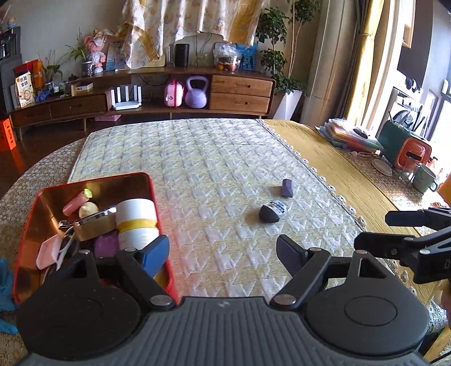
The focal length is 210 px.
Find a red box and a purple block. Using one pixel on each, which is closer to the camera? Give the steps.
Red box: pixel (110, 191), depth: about 28.0 cm
Purple block: pixel (287, 183), depth: about 37.9 cm
Compare the depths: 28.0 < 37.9
Closer to the camera: red box
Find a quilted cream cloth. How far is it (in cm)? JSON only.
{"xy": [213, 172], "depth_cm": 41.1}
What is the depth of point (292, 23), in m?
1.32
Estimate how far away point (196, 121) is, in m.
0.59
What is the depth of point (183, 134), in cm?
52.1
